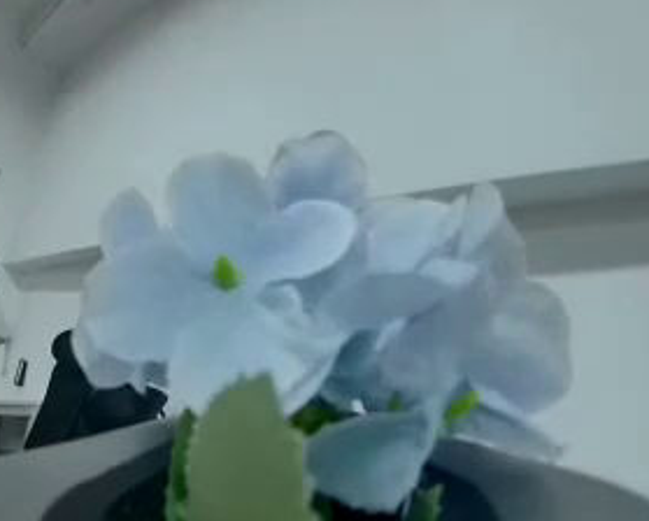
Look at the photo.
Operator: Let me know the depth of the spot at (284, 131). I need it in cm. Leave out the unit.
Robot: 89.9
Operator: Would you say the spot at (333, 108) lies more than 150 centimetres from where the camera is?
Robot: No.
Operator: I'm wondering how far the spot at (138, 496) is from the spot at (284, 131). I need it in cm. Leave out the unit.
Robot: 92.9
